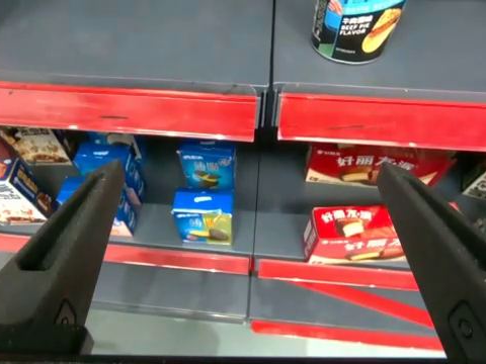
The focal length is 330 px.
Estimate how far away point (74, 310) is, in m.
0.085
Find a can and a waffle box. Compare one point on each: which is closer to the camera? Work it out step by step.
Can: pixel (355, 23), depth ≈ 25.8 cm
Waffle box: pixel (342, 163), depth ≈ 67.2 cm
Compare the depths: 25.8 < 67.2
Answer: can
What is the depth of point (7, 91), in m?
0.291
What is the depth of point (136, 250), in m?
0.679
